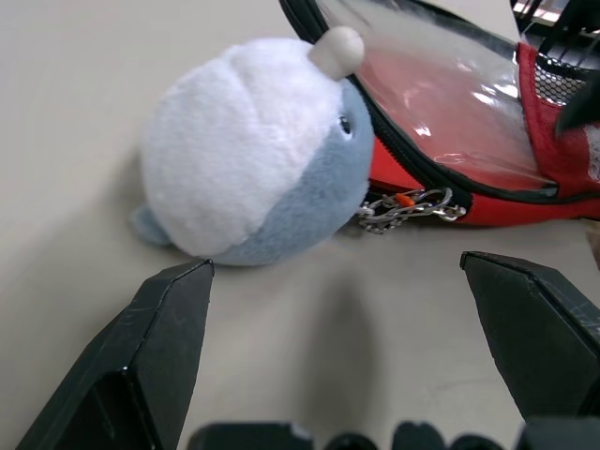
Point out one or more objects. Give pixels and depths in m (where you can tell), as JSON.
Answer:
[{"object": "plush toy", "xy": [248, 150], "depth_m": 0.098}, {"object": "small chain", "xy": [404, 206]}]

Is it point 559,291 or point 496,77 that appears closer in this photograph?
point 559,291

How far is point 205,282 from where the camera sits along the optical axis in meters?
0.09

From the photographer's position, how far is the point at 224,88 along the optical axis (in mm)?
101

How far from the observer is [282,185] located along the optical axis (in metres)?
0.10

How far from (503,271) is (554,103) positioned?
0.17 m

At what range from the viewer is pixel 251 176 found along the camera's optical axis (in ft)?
0.32

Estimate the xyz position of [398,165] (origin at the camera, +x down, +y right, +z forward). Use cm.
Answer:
(-2.2, 3.7, 13.7)

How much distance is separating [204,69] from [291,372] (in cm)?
9.5

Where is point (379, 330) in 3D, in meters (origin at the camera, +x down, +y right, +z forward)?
(0.037, 0.028, 0.130)

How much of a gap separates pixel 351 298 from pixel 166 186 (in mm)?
75

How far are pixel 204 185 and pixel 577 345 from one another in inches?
3.45

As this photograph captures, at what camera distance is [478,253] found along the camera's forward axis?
0.10 metres

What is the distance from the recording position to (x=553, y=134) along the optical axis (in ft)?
0.60

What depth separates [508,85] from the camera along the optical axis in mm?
202

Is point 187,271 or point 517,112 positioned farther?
point 517,112

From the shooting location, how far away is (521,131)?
186 millimetres

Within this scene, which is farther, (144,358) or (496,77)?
(496,77)
